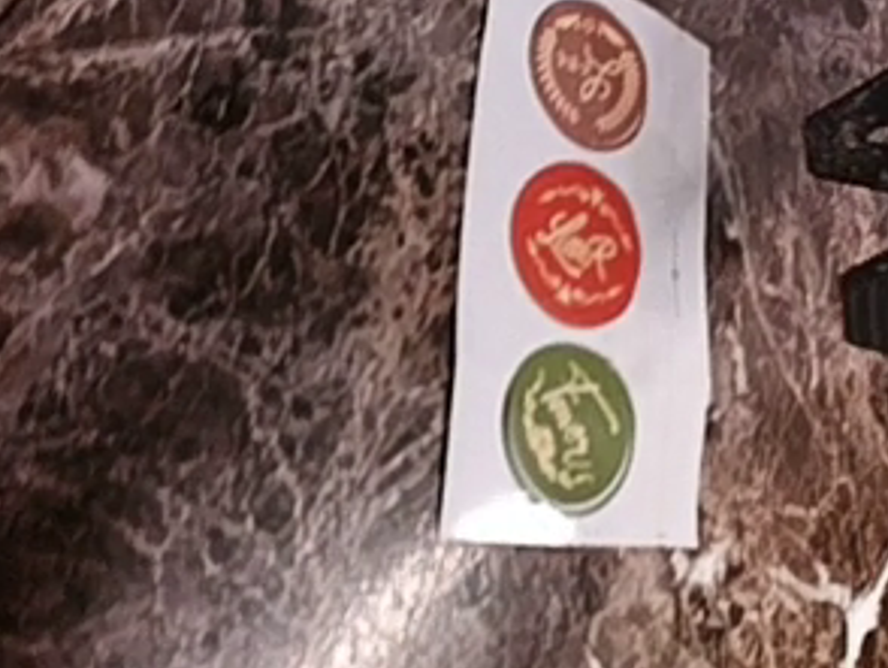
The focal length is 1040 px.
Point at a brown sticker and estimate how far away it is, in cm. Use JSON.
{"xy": [587, 58], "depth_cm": 21.6}
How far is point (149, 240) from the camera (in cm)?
14.3
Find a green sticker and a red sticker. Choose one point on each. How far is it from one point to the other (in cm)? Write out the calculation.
Green sticker: at (566, 403), depth ~ 19.4 cm
Red sticker: at (575, 231), depth ~ 20.4 cm
Gap in the image plane ~ 3.2 cm
Depth gap = 20.4 - 19.4 = 1.0 cm
Straight-line distance = sqrt(gap in the image plane**2 + depth gap**2) = sqrt(3.2**2 + 1.0**2) = 3.4 cm
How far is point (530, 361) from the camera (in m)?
0.19
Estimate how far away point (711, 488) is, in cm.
21.8
